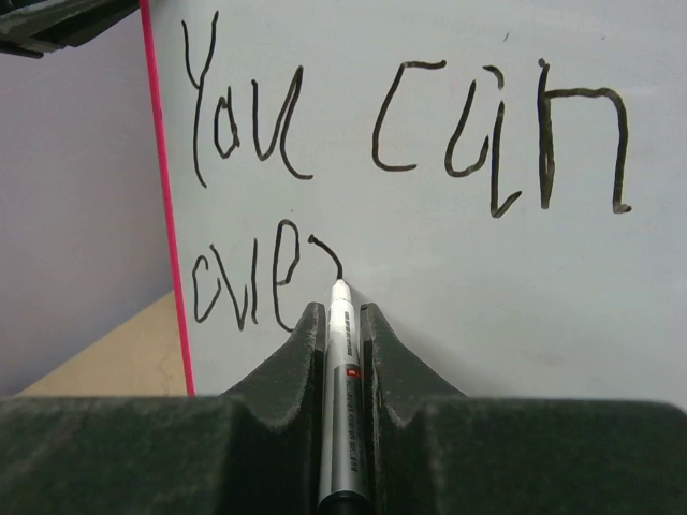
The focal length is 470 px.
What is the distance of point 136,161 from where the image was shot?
56.5 centimetres

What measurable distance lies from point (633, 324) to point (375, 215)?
103 mm

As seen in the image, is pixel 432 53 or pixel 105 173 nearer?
pixel 432 53

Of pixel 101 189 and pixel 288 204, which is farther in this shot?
pixel 101 189

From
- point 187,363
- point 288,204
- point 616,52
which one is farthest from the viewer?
point 187,363

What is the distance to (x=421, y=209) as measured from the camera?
18.4 centimetres

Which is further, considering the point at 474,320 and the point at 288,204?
the point at 288,204

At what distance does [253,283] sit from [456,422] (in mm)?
204

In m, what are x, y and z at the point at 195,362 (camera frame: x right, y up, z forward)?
(-0.086, -0.061, 0.271)

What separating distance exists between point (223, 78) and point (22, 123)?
15.12 inches

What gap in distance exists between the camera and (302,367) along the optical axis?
0.330 feet

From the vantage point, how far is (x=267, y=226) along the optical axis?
22.4 cm

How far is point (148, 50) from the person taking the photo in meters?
0.234

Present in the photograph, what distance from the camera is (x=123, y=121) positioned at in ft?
1.766

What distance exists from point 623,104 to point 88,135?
53.7 centimetres

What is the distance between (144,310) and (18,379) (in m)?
0.169

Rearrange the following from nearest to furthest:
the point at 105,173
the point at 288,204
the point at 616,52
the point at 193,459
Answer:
the point at 193,459 < the point at 616,52 < the point at 288,204 < the point at 105,173

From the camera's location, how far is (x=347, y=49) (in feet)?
0.607

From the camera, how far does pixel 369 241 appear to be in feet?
0.652

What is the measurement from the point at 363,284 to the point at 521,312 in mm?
67

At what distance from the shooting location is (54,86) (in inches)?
19.05

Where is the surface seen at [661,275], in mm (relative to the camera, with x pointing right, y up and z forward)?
(104, -6, 148)

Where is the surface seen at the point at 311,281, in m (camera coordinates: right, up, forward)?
(-0.015, -0.011, 0.219)
